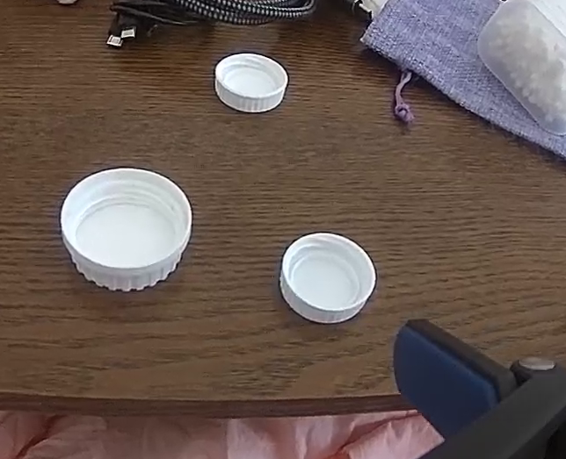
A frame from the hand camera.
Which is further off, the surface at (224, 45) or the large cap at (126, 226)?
the surface at (224, 45)

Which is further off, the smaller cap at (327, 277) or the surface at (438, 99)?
the surface at (438, 99)

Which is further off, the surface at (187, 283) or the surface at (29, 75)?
the surface at (29, 75)

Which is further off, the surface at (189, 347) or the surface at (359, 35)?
the surface at (359, 35)

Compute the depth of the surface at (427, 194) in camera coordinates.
25 cm

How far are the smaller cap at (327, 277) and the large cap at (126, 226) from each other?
7 cm

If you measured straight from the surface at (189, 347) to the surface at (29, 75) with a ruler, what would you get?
14 cm

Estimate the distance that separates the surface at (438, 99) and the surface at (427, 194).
6 cm

